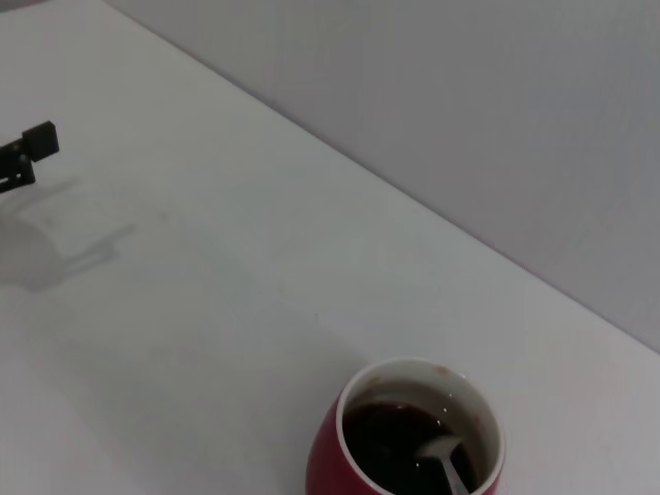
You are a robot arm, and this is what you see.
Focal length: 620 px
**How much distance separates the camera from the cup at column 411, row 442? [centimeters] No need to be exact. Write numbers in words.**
thirty-three centimetres

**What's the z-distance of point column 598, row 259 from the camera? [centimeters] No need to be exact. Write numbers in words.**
forty-five centimetres

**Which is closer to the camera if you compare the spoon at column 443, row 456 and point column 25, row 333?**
the spoon at column 443, row 456

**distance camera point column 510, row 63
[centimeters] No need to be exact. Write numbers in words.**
forty centimetres

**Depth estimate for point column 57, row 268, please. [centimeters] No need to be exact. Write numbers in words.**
forty-two centimetres

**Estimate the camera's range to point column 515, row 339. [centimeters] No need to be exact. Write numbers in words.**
forty-four centimetres

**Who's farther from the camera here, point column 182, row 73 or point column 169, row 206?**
point column 182, row 73

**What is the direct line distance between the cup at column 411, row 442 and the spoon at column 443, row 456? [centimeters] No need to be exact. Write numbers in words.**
two centimetres

